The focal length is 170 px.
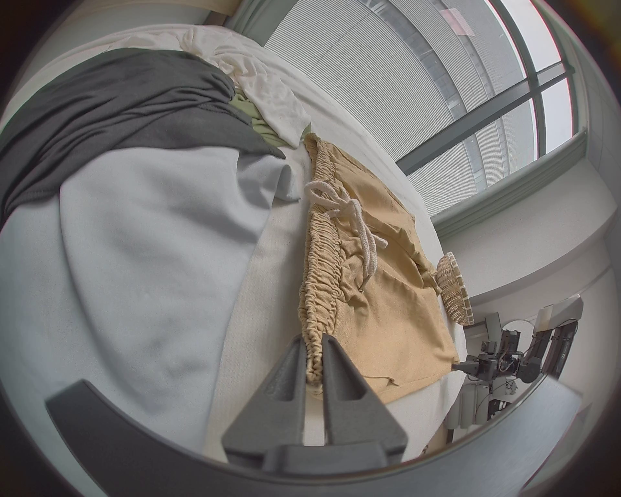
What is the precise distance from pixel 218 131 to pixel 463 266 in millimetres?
2212

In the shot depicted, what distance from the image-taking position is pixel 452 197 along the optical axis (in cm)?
131.9

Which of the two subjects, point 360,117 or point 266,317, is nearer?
point 266,317

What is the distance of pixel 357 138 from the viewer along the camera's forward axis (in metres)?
0.494

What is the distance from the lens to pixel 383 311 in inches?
7.34

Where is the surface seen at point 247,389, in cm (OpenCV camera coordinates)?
(-4.1, 9.0, 8.4)

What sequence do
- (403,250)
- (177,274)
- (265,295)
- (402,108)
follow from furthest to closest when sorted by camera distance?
(402,108) > (403,250) > (265,295) > (177,274)

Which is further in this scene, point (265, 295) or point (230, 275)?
point (265, 295)

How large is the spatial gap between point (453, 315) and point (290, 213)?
0.597m

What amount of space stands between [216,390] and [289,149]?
0.918 feet

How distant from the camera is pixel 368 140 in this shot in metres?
0.670

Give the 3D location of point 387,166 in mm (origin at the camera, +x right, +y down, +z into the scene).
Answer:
(344, -366, 657)

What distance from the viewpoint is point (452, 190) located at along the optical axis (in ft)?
4.124

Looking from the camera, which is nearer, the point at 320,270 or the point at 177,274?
the point at 177,274

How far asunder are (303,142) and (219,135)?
175mm

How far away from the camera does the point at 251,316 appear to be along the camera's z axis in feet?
0.350

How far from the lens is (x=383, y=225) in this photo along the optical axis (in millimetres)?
226

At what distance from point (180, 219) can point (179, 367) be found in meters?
0.082

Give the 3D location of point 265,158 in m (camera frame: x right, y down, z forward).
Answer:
(-0.042, -0.083, 0.140)

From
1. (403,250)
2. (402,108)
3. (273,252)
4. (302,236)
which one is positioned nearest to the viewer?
(273,252)

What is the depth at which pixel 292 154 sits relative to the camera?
0.223 metres

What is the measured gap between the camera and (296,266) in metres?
0.151

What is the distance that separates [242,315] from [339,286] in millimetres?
71
